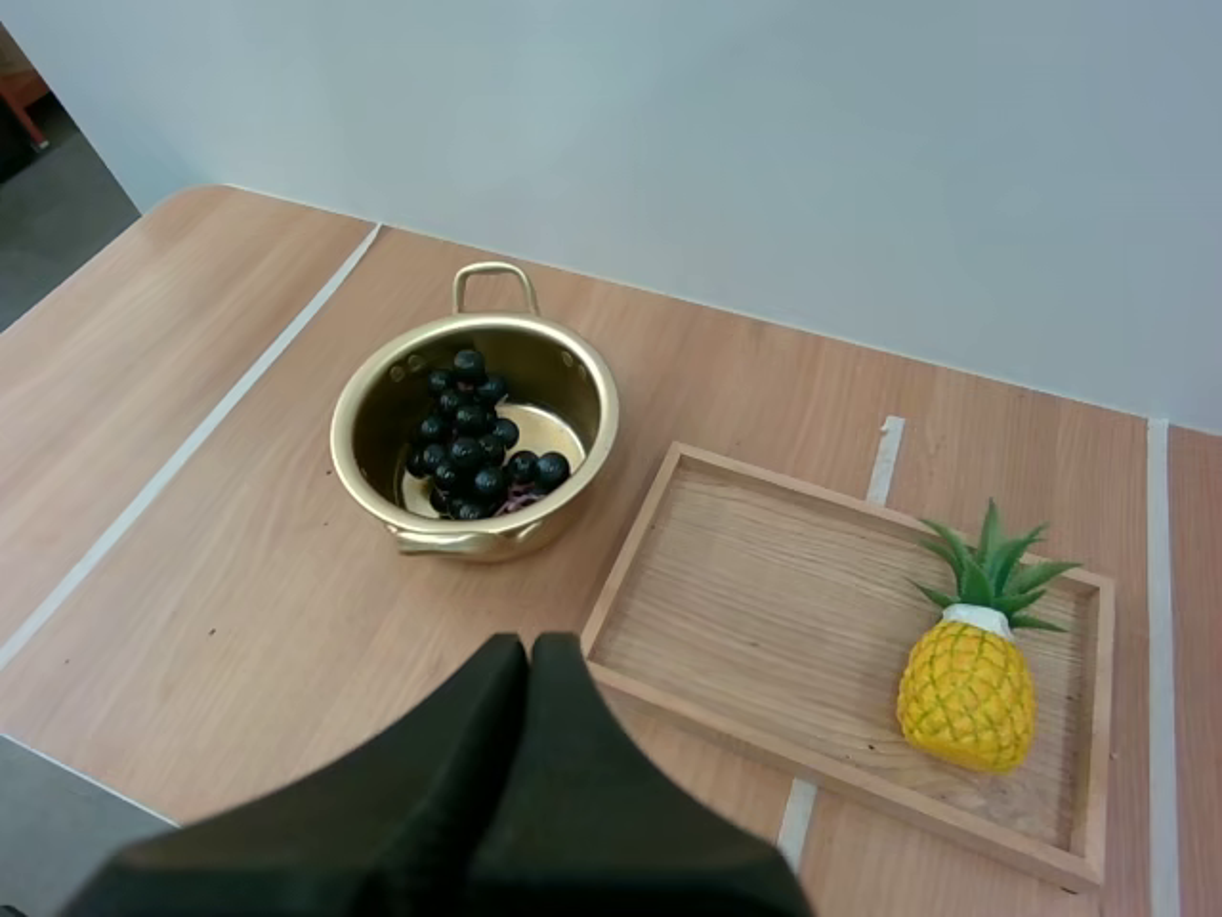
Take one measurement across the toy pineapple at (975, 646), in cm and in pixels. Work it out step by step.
Physical size ≈ 11.5 cm
Opposite edges: (949, 759), (1002, 534)
Size in the image = sqrt((1002 - 949)^2 + (759 - 534)^2) = 231 px
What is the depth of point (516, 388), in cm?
49.9
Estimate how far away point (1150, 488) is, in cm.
45.9
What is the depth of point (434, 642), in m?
0.418
